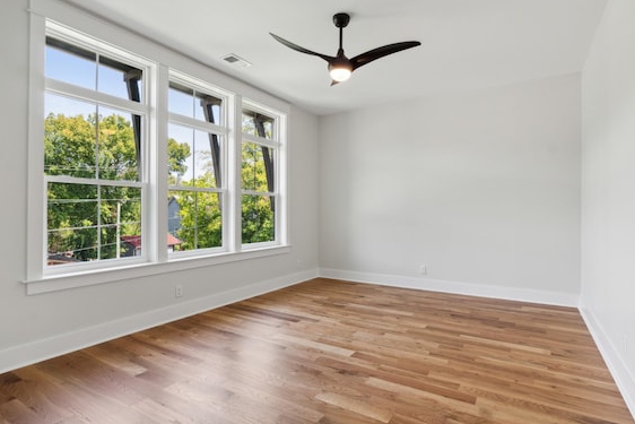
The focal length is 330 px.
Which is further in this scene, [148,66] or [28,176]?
[148,66]

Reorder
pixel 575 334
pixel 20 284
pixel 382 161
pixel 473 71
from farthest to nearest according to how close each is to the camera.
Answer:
pixel 382 161 → pixel 473 71 → pixel 575 334 → pixel 20 284

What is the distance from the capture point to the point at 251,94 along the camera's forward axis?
4.57 m

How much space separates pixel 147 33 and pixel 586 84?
4641 mm

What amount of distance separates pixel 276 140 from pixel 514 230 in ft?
12.0

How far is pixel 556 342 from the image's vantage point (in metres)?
2.95

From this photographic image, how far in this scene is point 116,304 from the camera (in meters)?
3.13

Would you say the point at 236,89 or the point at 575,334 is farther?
the point at 236,89

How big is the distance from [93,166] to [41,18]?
1183 millimetres

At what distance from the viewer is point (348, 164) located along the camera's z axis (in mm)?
5724

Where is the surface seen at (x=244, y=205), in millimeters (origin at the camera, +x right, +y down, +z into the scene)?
(-1018, -96, 4714)

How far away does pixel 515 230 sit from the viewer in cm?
437

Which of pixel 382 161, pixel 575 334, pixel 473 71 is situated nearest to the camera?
pixel 575 334

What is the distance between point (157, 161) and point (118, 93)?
0.71 meters

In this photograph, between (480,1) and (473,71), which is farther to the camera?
(473,71)

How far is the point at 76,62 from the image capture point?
2994 millimetres

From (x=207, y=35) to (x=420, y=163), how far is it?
3.33 meters

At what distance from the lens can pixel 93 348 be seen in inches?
112

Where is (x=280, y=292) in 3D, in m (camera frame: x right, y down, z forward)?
(-0.53, 1.16, 4.85)

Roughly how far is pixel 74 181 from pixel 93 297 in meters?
1.02

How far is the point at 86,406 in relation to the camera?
2006mm

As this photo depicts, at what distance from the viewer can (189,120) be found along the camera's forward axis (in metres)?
3.87

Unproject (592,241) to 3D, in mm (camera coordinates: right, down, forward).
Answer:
(2754, 293, 3279)
